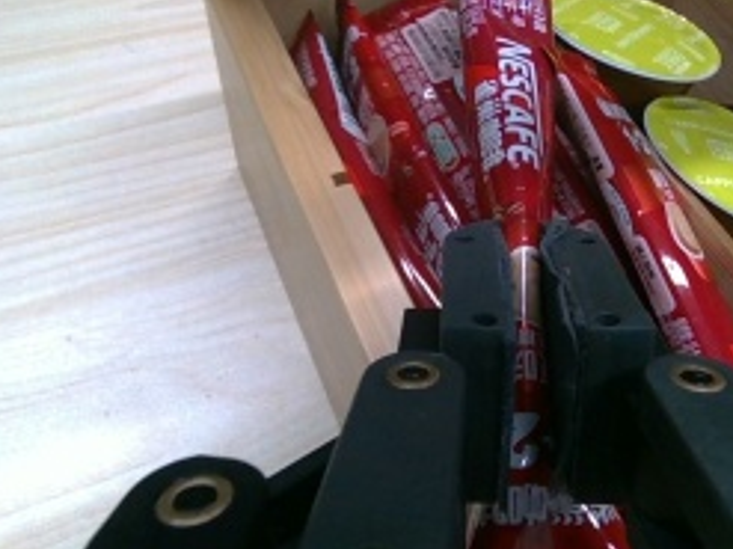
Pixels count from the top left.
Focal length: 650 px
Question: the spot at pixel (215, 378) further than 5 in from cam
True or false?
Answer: True.

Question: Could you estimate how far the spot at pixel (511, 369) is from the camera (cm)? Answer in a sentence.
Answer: The spot at pixel (511, 369) appears at a camera distance of 7.5 cm.

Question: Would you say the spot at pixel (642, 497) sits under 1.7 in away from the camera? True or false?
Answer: False.

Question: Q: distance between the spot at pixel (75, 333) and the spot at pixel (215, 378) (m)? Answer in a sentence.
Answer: In the real scene, the spot at pixel (75, 333) and the spot at pixel (215, 378) are separated by 0.043 m, point to point.

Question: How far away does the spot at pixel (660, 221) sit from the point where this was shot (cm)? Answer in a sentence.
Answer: The spot at pixel (660, 221) sits 11.9 cm from the camera.

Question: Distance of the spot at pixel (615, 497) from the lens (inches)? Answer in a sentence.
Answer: Seen from the camera, the spot at pixel (615, 497) lies at a depth of 3.0 in.

